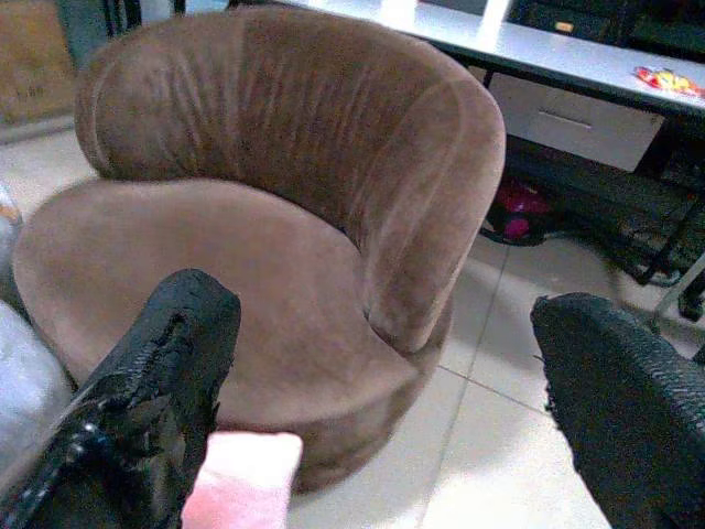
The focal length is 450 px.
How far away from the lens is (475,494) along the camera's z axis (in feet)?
2.935

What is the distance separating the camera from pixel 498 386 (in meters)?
1.127

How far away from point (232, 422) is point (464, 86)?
0.625m

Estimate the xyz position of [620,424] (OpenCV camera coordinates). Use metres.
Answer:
(0.045, 0.027, 0.073)

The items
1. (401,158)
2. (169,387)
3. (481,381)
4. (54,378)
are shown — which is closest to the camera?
(169,387)

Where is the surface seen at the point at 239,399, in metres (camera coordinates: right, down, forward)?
(-0.143, 0.178, 0.574)

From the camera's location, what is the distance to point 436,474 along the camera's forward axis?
91.5 cm

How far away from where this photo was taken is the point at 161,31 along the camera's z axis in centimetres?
88.3

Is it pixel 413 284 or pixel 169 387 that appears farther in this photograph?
pixel 413 284

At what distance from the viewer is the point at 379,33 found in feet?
2.790

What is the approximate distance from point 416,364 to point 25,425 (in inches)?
20.20

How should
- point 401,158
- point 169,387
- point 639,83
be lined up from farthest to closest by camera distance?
point 639,83
point 401,158
point 169,387

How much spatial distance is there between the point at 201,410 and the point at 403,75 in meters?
0.804

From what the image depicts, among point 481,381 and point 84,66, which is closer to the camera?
point 84,66

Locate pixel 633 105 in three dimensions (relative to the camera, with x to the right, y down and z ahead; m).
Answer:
(0.537, -0.295, 0.835)

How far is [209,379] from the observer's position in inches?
3.23

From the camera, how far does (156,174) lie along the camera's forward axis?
94.5cm

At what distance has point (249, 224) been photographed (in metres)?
0.839

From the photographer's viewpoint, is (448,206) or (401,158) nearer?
(448,206)

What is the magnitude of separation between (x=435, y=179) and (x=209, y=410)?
1.881 feet

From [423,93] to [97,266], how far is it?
0.595 meters

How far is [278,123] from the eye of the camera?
2.974ft
